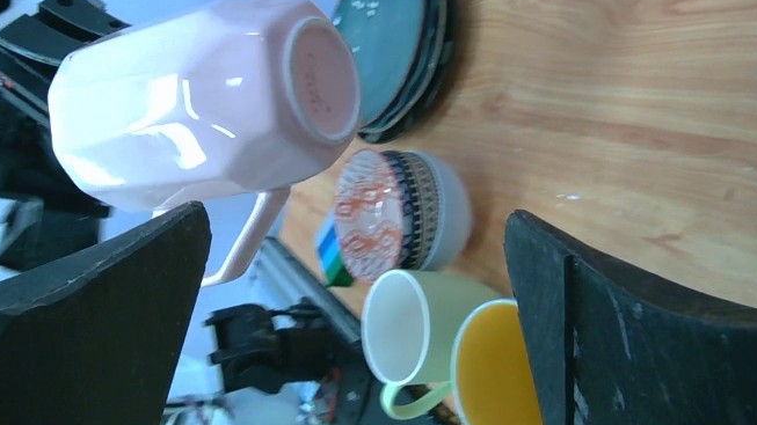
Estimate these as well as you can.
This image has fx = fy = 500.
Tell the distance of the fingers tips to the pink mug at (x=204, y=104).
Answer: approximately 6.3 cm
I need to line up with the handle at (x=399, y=411). How far sideways?
Answer: 2.5 cm to the right
how far forward must the claw go to be level with the handle at (x=399, y=411)
Answer: approximately 1.0 cm
